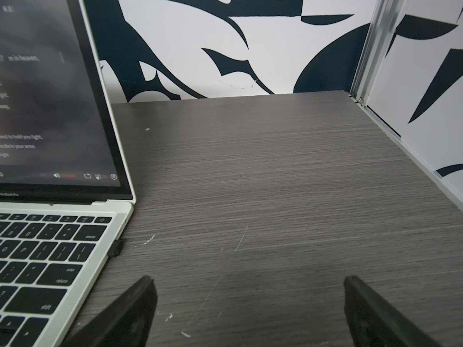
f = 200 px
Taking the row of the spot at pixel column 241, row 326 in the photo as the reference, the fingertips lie above it.
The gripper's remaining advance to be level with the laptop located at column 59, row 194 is 11.4 cm.
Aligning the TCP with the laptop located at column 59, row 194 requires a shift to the left.
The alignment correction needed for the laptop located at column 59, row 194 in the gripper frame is 20.8 cm to the left and 2.5 cm down.
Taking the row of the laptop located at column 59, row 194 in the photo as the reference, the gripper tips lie below it.
